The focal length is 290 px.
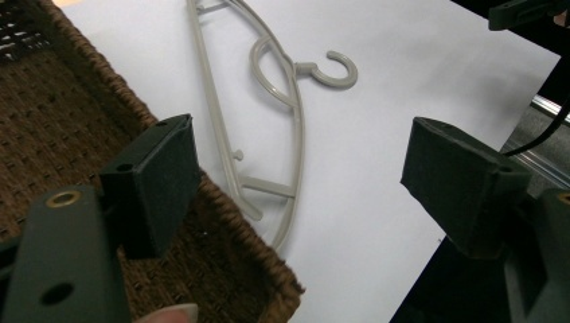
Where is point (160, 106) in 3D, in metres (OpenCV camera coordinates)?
(-0.123, -0.054, 0.290)

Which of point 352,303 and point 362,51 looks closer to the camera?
point 352,303

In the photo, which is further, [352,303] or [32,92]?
[32,92]

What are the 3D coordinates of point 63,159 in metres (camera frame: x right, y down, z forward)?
(-0.193, -0.001, 0.253)

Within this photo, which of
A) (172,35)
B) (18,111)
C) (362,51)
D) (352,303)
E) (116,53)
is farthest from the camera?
(362,51)

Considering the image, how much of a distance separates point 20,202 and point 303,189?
0.757 feet

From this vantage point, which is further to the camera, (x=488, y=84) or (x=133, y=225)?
(x=488, y=84)

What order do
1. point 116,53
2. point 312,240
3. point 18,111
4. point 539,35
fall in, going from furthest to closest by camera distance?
point 539,35 > point 116,53 > point 18,111 > point 312,240

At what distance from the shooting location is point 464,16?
489 mm

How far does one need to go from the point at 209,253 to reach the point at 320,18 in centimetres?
35.3

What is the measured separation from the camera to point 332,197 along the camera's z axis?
265 mm

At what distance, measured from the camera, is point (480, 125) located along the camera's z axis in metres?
0.345

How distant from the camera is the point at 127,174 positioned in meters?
0.070

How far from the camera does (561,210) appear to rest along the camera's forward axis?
0.061 metres

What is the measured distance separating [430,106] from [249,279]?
297 mm

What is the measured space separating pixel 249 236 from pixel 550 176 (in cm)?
137.8

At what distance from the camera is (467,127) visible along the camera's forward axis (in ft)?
1.118

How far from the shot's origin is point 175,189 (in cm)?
9.0

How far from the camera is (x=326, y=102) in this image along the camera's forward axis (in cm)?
32.7

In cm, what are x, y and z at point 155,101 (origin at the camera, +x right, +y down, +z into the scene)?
(-13.0, -6.0, 29.3)

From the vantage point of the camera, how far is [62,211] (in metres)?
0.066

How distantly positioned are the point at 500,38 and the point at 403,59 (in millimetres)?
211

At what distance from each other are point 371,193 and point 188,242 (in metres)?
0.167
